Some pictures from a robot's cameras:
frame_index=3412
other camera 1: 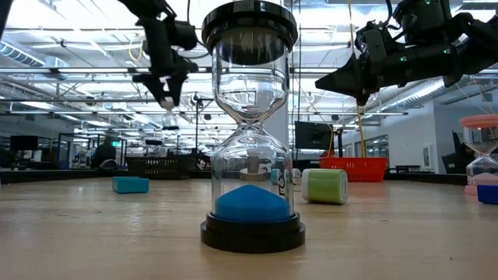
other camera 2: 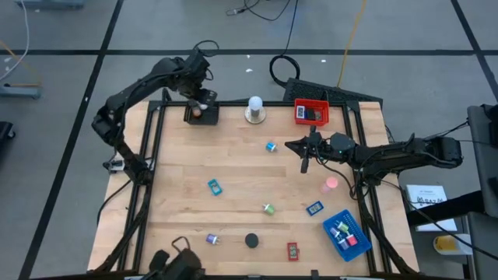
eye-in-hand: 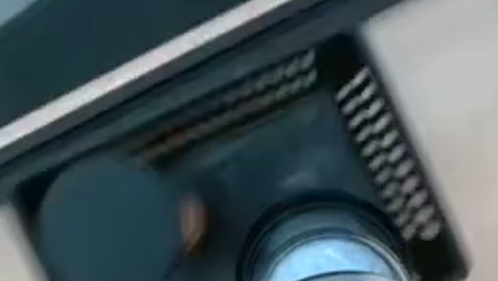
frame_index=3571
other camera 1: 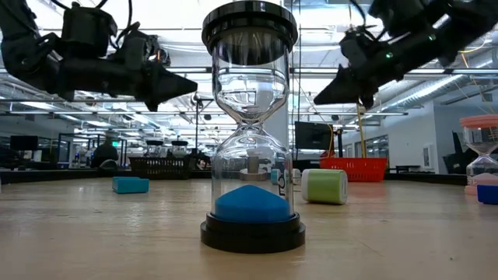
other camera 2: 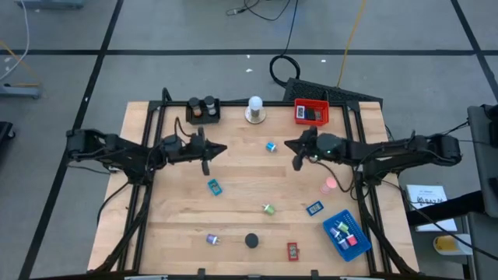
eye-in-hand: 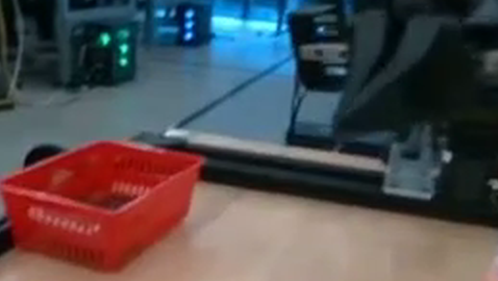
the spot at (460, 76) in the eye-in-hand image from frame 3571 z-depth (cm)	33.2
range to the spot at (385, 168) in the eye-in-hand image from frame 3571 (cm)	70.0
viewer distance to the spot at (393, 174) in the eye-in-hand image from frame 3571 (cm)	66.9
